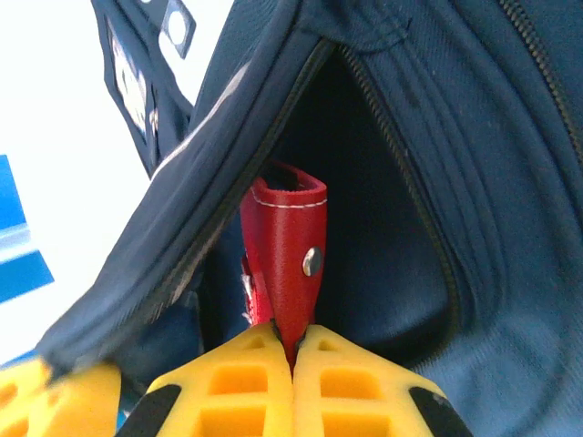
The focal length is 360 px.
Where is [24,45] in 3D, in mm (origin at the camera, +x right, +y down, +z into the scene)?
(-362, -235, 485)

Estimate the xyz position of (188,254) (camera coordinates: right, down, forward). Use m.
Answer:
(-0.026, 0.010, 0.092)

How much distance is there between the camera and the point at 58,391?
11.9 cm

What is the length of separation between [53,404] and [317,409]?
0.353 feet

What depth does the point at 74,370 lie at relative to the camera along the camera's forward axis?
12.1 cm

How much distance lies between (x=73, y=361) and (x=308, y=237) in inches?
3.75

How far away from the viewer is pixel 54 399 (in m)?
0.12

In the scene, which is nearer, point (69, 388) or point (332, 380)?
point (332, 380)

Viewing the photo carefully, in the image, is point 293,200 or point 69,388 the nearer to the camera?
point 293,200

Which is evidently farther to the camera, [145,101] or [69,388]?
[145,101]

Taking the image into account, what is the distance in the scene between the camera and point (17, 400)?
120 mm

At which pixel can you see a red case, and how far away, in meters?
[287,241], 0.078 meters

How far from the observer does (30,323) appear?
0.72 metres

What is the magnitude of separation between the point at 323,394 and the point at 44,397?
0.11 meters

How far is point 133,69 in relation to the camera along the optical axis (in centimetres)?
26.7

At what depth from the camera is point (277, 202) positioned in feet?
0.25

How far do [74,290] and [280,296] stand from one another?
86.3 cm

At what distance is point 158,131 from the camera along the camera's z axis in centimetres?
25.7
